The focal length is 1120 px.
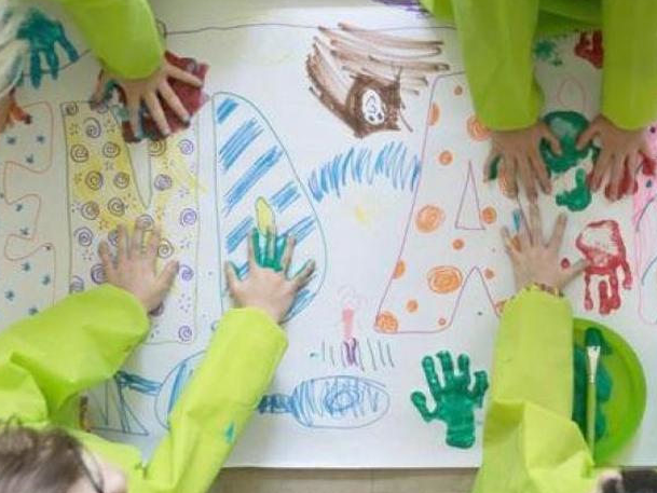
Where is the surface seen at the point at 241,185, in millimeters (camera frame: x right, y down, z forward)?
(-85, -60, 1086)

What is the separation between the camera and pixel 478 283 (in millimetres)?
1076

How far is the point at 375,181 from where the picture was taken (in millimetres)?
1082

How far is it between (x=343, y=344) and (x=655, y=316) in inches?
11.7

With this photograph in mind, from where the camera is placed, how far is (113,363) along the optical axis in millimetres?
1041

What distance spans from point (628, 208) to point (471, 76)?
0.20m

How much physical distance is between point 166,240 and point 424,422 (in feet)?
1.00

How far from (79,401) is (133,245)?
0.16 m

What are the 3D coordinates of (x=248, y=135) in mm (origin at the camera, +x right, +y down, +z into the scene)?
(-78, -108, 1087)

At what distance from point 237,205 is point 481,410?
305mm

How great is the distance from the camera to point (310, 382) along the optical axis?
108 centimetres

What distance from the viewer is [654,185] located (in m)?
1.07

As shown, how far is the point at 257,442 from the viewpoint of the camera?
3.57ft

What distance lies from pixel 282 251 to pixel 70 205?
21 cm

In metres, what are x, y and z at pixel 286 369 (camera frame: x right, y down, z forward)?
(-0.04, 0.12, 1.08)

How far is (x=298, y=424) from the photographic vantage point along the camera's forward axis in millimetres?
1086

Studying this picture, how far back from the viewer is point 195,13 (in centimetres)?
110

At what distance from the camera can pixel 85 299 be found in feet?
3.47
